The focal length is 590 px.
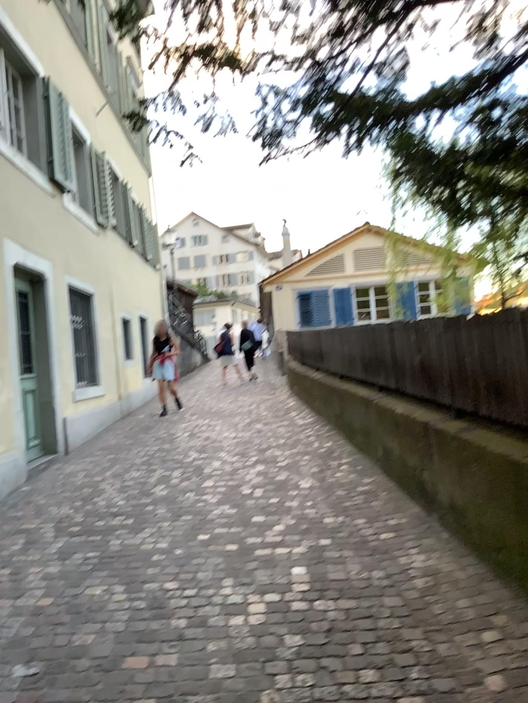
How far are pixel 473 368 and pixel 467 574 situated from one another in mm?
1123

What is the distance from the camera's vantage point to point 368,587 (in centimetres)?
300

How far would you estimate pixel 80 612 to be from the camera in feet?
9.47

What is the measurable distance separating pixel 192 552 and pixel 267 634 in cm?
108

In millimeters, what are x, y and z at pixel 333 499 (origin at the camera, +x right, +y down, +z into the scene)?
(540, 1206, 4527)

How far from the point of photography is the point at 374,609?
9.10 ft

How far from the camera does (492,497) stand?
2998mm

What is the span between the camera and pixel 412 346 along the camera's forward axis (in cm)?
446

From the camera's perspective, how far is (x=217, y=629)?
2670 mm

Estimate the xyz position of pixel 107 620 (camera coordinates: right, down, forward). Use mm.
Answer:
(-740, 1319, 2791)

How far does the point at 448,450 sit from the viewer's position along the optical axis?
368 cm

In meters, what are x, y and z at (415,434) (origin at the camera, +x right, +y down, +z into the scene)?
(1.13, 0.67, 4.34)

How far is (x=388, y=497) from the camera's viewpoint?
450 cm

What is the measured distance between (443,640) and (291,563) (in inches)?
41.5

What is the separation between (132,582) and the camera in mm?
3191
